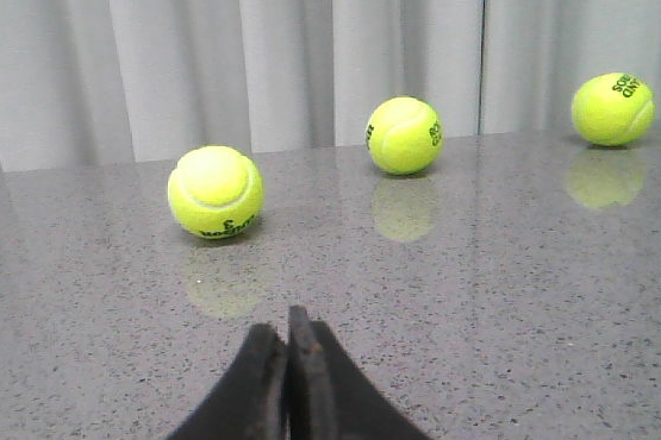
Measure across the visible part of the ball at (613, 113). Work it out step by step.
True span ≈ 6.5 cm
Edge pixels: (613, 73), (613, 145)
Span in pixels = 145 − 73 = 72 px
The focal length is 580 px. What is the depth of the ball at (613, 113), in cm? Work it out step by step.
Depth = focal length × true span ÷ span in pixels = 580 × 6.5 ÷ 72 = 52.4 cm
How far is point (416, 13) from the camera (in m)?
0.61
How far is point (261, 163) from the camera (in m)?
0.62
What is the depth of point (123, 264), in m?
0.40
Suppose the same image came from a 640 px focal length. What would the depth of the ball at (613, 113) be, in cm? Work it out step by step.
Depth = focal length × true span ÷ span in pixels = 640 × 6.5 ÷ 72 = 57.8 cm
